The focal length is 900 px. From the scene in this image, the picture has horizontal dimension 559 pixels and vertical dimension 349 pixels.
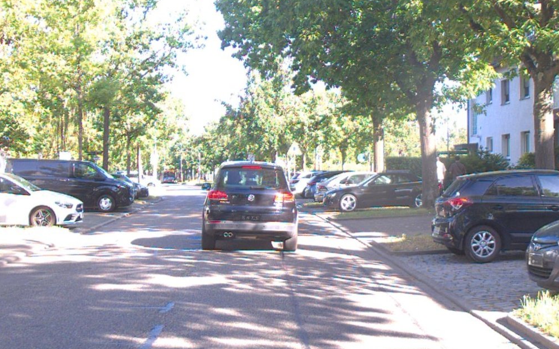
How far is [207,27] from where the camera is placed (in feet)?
154

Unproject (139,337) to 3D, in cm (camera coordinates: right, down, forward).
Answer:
(-126, 140, 814)

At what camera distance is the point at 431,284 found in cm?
1279

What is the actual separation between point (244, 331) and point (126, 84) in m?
37.2

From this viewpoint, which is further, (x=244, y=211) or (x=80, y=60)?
(x=80, y=60)

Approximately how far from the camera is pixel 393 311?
10001mm

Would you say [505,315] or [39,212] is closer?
[505,315]

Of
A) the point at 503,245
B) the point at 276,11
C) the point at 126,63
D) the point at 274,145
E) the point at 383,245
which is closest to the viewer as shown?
the point at 503,245

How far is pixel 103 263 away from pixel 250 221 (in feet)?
9.17

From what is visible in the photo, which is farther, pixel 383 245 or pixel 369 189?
pixel 369 189

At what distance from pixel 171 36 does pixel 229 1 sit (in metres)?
13.3

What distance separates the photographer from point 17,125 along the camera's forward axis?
42.0 m

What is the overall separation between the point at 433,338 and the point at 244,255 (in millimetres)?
7761

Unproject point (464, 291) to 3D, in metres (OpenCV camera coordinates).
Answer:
(2.41, 1.46, 11.75)

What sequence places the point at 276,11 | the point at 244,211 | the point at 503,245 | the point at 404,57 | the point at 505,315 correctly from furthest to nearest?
the point at 404,57 > the point at 276,11 > the point at 244,211 > the point at 503,245 > the point at 505,315

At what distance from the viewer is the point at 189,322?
891 centimetres

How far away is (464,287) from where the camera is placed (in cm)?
1219

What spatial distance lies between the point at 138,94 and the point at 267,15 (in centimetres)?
1775

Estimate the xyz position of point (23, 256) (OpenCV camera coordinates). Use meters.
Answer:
(-4.88, 1.49, 17.21)

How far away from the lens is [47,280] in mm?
12815

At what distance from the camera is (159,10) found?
1904 inches

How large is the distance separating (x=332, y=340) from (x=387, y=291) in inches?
139

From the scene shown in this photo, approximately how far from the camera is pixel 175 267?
1371cm
